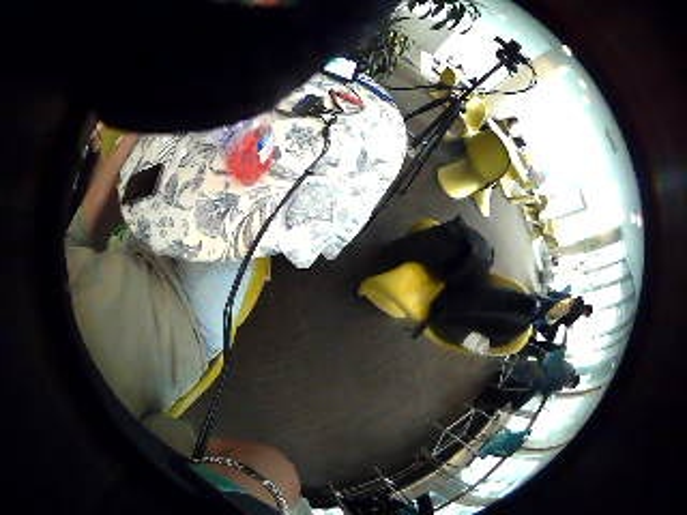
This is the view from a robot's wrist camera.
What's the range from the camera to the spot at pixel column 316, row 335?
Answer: 40.1 in.
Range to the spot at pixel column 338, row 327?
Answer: 41.9 in.
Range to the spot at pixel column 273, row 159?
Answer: 10.5 in.
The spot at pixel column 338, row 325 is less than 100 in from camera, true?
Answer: Yep.
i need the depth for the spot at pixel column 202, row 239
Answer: 8.0 in.
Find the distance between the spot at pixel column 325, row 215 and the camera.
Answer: 11.3 in.
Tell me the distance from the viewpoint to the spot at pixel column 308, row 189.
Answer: 11.1 in.
